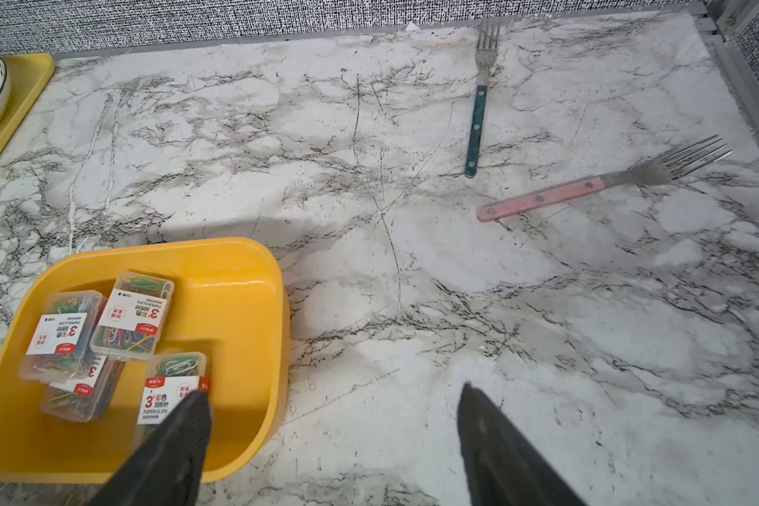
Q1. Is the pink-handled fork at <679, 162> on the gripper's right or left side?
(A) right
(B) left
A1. A

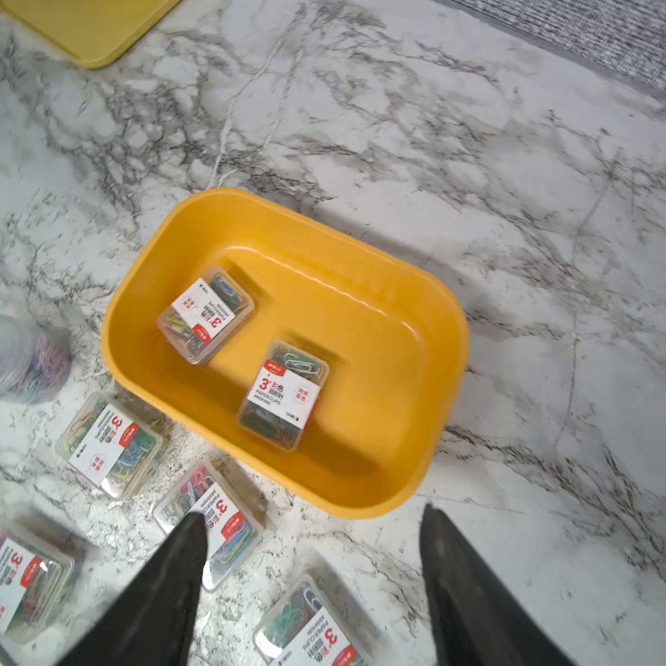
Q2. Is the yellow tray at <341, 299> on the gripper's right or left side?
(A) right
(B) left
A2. A

